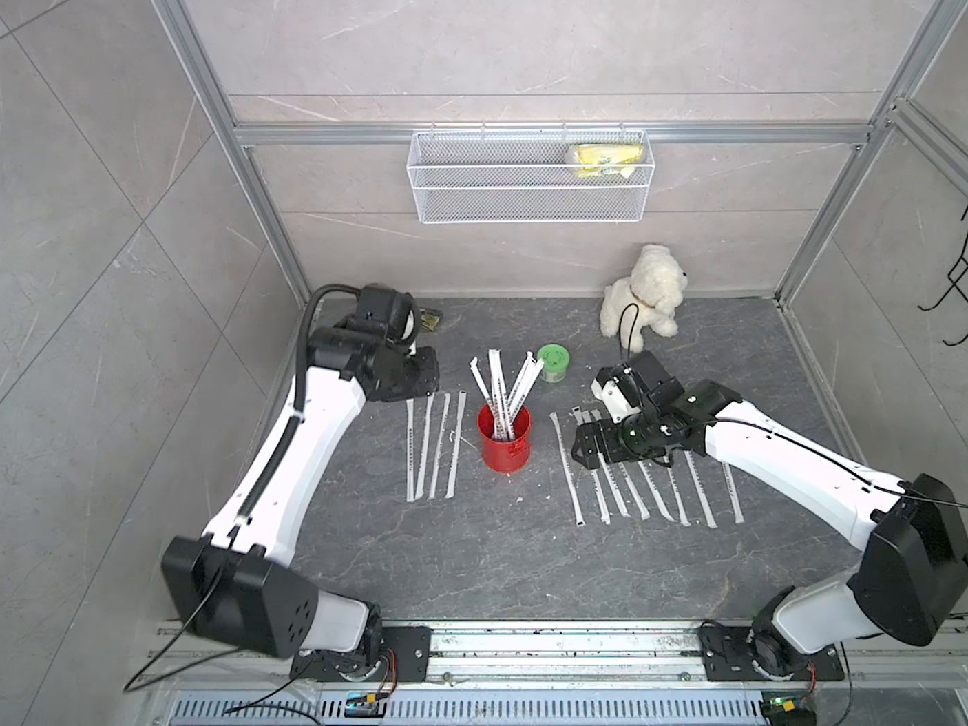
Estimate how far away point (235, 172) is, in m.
0.97
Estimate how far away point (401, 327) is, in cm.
62.9
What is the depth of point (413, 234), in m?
1.13
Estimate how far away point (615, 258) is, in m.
1.19
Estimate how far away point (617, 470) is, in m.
0.94
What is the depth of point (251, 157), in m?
0.98
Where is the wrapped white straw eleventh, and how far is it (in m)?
(431, 397), 1.039 m
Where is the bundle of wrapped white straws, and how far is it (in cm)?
(503, 403), 89.6 cm
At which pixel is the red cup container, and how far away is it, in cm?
(507, 457), 88.7 cm
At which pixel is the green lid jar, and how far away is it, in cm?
(555, 359), 105.0 cm
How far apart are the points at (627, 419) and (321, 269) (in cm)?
85.1
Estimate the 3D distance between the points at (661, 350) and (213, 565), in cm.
92.3
